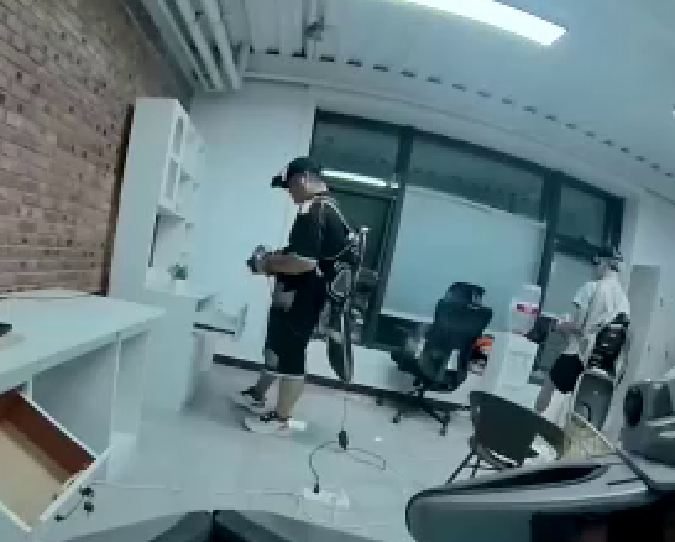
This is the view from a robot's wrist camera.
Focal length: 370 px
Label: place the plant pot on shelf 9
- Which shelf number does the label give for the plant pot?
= The label says the plant pot goes on shelf 9.
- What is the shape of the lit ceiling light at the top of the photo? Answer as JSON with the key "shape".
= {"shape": "long rectangle"}
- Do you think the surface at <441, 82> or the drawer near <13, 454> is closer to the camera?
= drawer near <13, 454>
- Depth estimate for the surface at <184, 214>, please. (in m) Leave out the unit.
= 2.63
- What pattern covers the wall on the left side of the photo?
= Reddish-brown brickwork
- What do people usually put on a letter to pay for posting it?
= A postage stamp
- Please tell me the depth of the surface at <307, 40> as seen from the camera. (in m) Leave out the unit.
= 3.03
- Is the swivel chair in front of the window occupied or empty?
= Empty
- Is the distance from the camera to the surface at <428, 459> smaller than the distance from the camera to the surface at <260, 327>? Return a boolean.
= true
